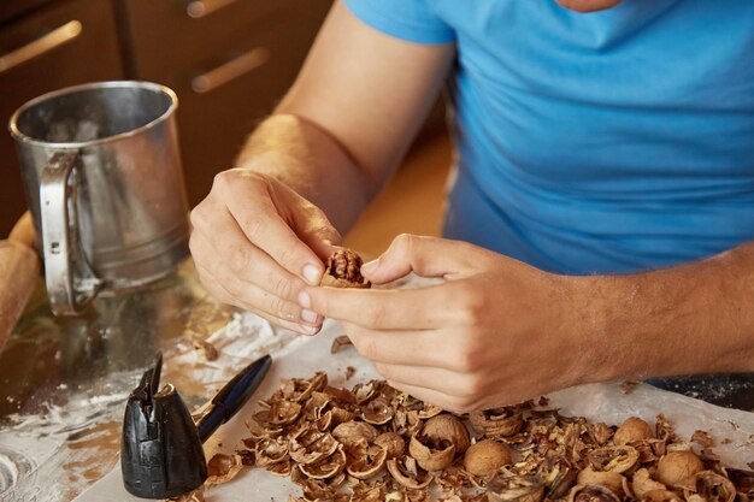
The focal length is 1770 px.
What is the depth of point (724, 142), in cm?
136.2
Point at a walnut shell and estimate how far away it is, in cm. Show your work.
Location: (487, 458)
Opposite edges: (464, 465), (510, 450)
Size in the image = √((510 − 464)² + (465 − 450)²) = 48 px
Real size ≈ 3.1 cm
Distance from the camera = focal length × real size ÷ size in the image = 1770 × 3.1 ÷ 48 = 114.3 cm
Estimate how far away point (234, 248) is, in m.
1.211
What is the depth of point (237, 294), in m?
1.227
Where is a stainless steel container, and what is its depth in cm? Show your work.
Location: (102, 188)
Opposite edges: (100, 82), (107, 287)
Size in the image = √((107 − 100)² + (287 − 82)²) = 205 px
Real size ≈ 15.6 cm
Distance from the camera = focal length × real size ÷ size in the image = 1770 × 15.6 ÷ 205 = 134.7 cm
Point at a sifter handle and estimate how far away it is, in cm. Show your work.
Location: (60, 237)
Opposite edges: (54, 153), (66, 314)
Size in the image = √((66 − 54)² + (314 − 153)²) = 161 px
Real size ≈ 12.0 cm
Distance from the camera = focal length × real size ÷ size in the image = 1770 × 12.0 ÷ 161 = 131.9 cm
